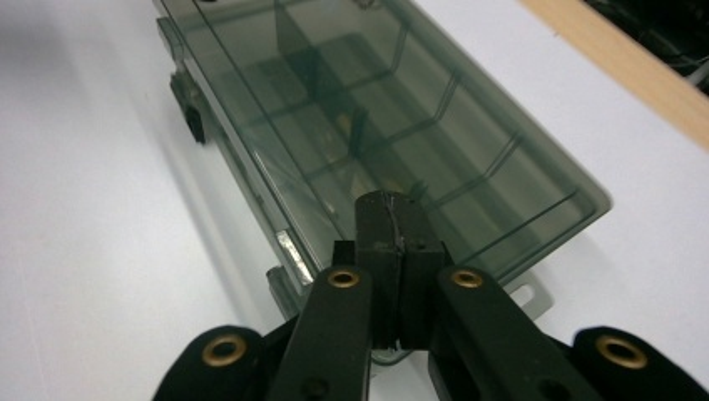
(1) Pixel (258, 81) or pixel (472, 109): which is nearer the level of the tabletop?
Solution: Pixel (258, 81)
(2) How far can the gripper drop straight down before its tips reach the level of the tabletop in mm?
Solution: Roughly 72 millimetres
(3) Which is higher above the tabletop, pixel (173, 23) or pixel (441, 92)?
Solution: Pixel (173, 23)
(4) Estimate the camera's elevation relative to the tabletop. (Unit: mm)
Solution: Roughly 172 millimetres
